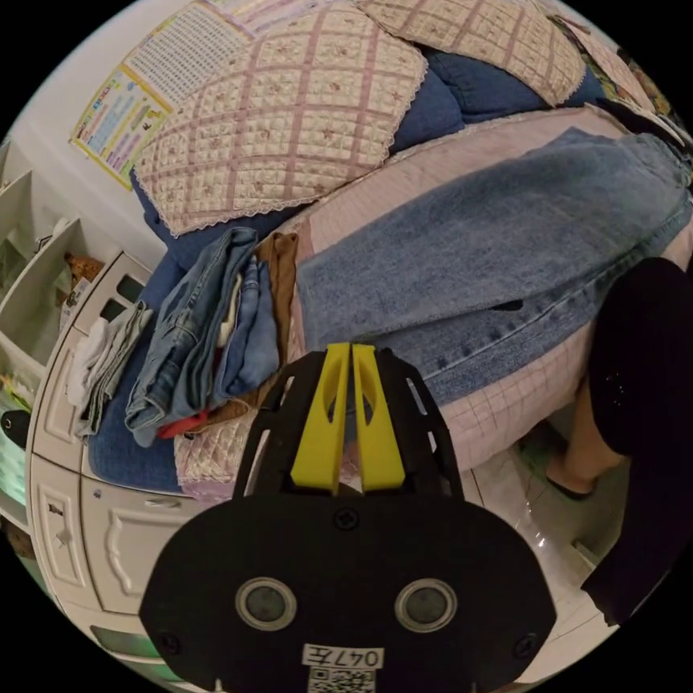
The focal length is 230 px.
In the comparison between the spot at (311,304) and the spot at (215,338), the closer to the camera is the spot at (215,338).
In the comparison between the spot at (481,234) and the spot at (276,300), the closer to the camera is the spot at (481,234).
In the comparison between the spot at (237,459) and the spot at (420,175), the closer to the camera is the spot at (237,459).
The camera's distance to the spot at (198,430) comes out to 43 cm.
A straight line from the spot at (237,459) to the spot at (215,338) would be 25 cm long.
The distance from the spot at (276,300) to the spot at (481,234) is 45 cm.
